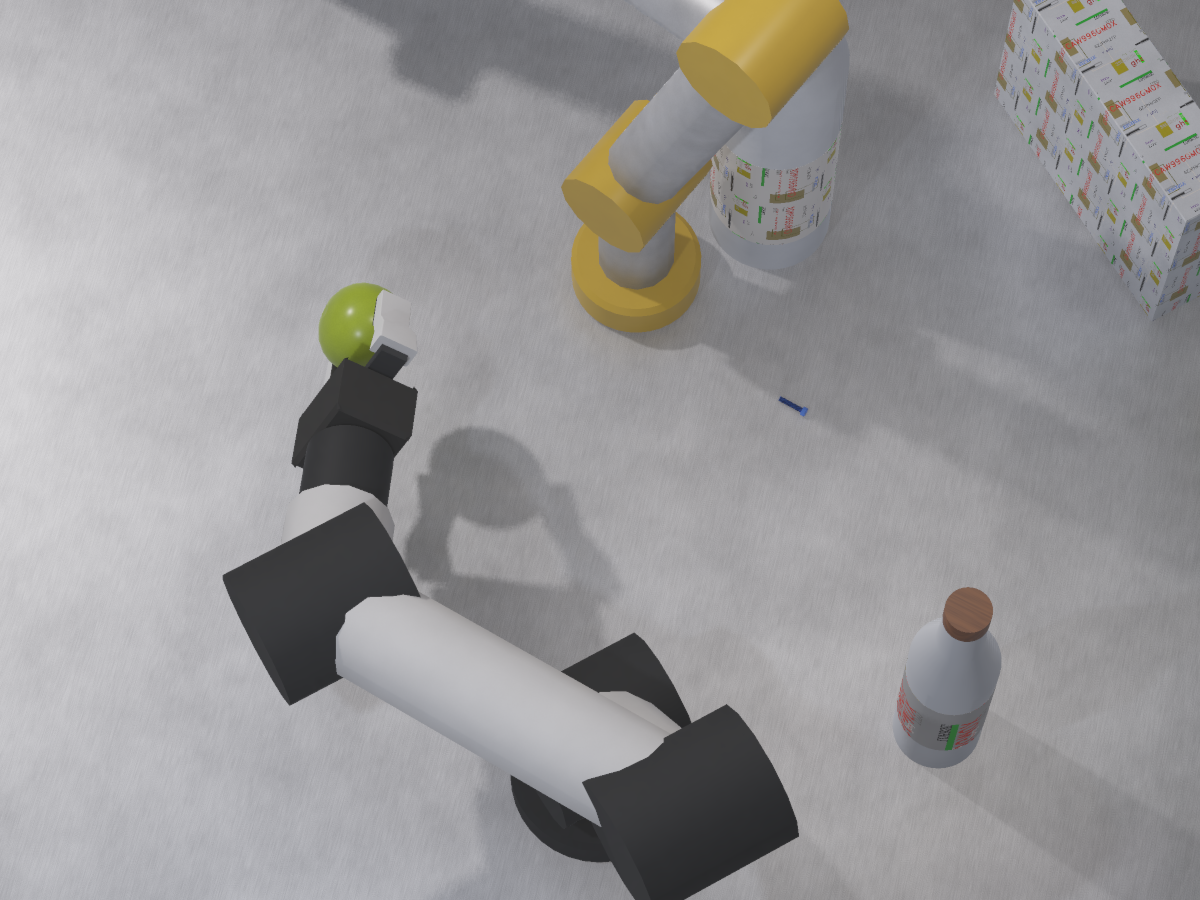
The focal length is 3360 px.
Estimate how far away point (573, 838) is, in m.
2.226
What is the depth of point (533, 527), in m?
2.349
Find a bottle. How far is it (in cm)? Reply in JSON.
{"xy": [948, 682], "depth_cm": 213.8}
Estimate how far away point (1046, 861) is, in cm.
225.4
